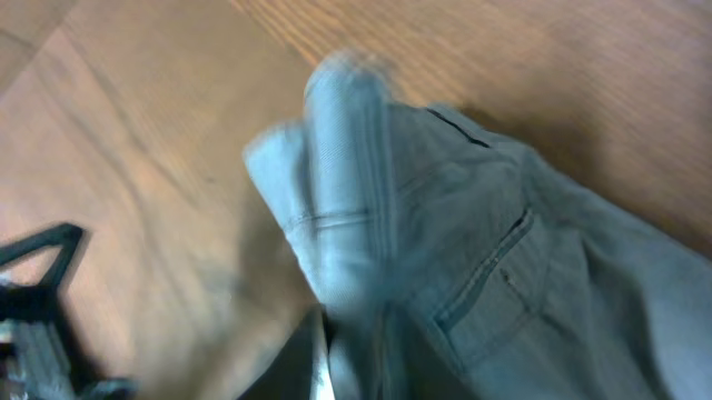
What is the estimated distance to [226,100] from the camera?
1.276 feet

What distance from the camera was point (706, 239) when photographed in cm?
22.3

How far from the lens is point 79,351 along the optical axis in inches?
15.27

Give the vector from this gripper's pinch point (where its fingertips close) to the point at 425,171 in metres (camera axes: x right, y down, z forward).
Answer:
(0.050, -0.053, 0.152)

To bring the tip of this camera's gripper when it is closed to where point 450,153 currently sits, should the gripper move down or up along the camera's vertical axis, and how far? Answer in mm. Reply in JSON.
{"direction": "up", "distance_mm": 67}

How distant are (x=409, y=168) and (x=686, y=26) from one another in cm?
21.8

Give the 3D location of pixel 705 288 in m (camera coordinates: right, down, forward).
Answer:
(0.205, 0.052, 0.208)

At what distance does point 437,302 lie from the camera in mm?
235

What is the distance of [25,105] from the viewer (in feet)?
1.732

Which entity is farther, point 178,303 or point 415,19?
point 178,303

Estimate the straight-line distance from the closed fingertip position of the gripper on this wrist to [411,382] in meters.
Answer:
0.038

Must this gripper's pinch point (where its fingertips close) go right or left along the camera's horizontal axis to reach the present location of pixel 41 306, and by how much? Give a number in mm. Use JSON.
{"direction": "left", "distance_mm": 184}

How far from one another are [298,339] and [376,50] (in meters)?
0.311

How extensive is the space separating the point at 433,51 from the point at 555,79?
0.101 meters

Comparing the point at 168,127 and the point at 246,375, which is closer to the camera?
the point at 246,375

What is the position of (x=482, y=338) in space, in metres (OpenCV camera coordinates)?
(0.085, 0.092, 0.235)

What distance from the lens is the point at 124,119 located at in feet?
1.446

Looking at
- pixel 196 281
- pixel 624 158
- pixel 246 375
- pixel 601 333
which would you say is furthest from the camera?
pixel 196 281

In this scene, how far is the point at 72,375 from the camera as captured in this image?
375mm

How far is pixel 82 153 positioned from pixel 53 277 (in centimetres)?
32.1

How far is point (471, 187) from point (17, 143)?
62.7 cm

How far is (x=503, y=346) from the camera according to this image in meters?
0.233

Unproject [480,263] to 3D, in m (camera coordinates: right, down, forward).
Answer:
(0.086, 0.044, 0.243)

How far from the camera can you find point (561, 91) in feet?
0.887

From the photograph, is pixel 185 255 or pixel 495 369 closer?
pixel 495 369

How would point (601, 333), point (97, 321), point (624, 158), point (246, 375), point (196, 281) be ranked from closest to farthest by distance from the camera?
1. point (601, 333)
2. point (624, 158)
3. point (246, 375)
4. point (196, 281)
5. point (97, 321)

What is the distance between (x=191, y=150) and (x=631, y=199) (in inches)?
15.59
